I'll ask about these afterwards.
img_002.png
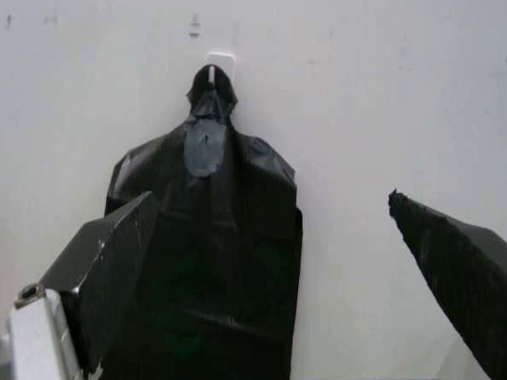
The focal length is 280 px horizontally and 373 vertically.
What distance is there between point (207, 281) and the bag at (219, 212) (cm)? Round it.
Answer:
Estimated: 8 cm.
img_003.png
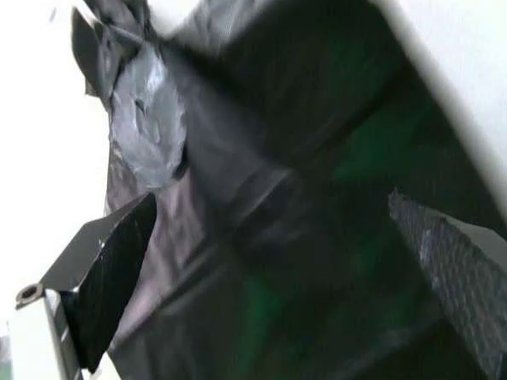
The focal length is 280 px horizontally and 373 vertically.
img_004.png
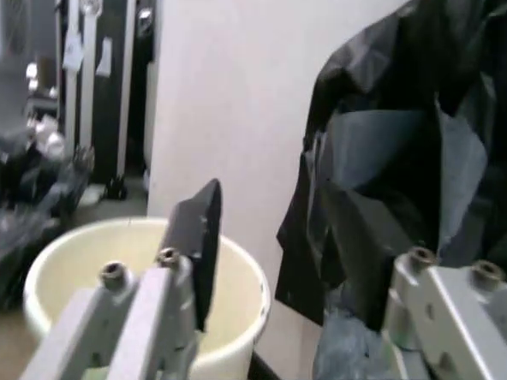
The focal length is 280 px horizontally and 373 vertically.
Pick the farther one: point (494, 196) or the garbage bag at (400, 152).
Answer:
The garbage bag at (400, 152) sits farther back.
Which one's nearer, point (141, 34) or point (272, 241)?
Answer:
Should be point (272, 241).
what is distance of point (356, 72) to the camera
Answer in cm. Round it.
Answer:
Looks like 34 cm.
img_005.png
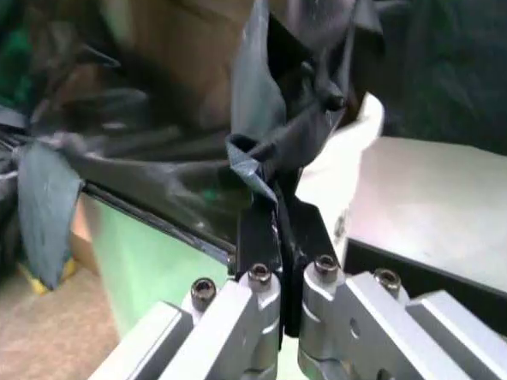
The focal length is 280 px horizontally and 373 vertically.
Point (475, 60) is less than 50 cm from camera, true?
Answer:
yes
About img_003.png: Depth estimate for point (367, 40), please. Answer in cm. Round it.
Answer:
Point (367, 40) sits about 17 cm away.
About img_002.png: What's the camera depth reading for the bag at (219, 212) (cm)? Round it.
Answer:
40 cm or so.
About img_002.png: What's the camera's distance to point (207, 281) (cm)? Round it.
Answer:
The camera is 40 cm from point (207, 281).
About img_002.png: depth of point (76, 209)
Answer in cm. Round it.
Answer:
Roughly 47 cm from the viewpoint.
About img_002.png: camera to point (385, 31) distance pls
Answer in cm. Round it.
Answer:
Roughly 40 cm from the viewpoint.
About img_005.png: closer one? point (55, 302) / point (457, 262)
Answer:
It looks like point (457, 262) is nearer.
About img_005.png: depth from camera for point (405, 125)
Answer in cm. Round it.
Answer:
34 cm from the camera.
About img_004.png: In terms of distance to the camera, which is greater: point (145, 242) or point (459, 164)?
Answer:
Point (145, 242) is the more distant one.
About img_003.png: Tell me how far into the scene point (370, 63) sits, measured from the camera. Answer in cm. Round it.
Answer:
Point (370, 63) sits about 17 cm away.
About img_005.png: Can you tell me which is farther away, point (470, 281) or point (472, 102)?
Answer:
Point (470, 281).
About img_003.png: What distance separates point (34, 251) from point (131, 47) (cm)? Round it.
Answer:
Straight line: 24 cm.
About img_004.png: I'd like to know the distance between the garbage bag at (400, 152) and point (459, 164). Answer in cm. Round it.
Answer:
Estimated: 6 cm.
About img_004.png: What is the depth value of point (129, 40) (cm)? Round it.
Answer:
The depth is 111 cm.
